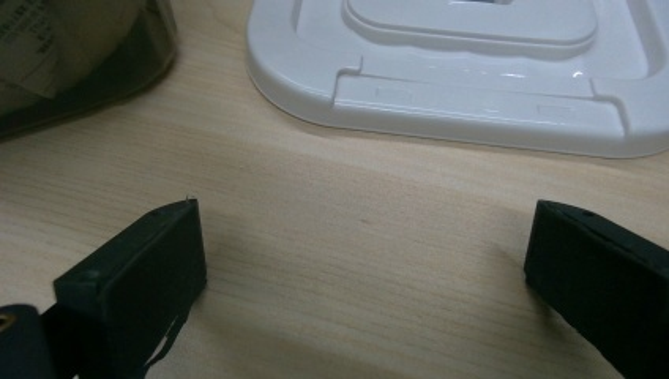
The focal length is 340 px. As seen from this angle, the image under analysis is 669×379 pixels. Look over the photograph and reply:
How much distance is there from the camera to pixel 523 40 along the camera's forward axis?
0.410 feet

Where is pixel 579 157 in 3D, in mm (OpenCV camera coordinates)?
(84, -11, 116)

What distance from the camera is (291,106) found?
0.121 metres

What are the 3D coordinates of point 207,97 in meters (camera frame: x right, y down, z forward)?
(-0.047, -0.035, 0.128)

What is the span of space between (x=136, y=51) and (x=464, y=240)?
0.410 ft

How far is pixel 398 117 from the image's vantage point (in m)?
0.114

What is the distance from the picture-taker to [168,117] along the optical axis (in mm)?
124

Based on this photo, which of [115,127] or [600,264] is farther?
[115,127]

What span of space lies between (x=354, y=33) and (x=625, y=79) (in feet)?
0.312

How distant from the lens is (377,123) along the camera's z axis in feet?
0.384

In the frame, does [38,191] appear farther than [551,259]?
Yes

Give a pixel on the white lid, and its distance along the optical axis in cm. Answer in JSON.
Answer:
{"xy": [474, 71], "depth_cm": 12.3}

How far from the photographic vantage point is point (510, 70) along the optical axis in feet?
0.411

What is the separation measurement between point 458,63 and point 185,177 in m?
0.105

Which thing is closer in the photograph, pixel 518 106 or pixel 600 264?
pixel 600 264

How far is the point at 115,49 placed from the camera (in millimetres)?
112

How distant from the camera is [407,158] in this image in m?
0.116

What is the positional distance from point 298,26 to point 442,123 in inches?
2.69
